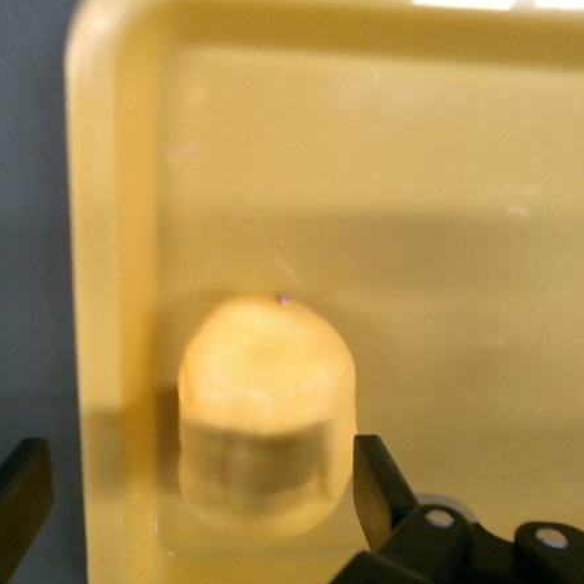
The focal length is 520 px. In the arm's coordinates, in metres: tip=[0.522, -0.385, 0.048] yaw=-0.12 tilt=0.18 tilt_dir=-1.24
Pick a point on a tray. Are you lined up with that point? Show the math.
Tray: at (408, 143)
Where the gripper would land: (203, 451)
Offset right in the image ≈ 0.084 m
Offset up in the image ≈ 0.100 m
Image right, in the arm's axes = (cos(yaw), sin(yaw)) = (cos(-0.12), sin(-0.12)) = (0.993, -0.120)
Image up, in the arm's axes = (-sin(yaw), cos(yaw)) = (0.120, 0.993)
Move = offset right × image right + offset up × image up = 0.084 × (0.993, -0.120) + 0.100 × (0.120, 0.993) = (0.095, 0.089) m
New position = tip + move = (0.522, -0.385) + (0.095, 0.089) = (0.617, -0.296) m
Length of the move = √(0.095² + 0.089²) = 0.130 m
Lined up (within 0.02 m)? 0.130 ≥ 0.02, so no
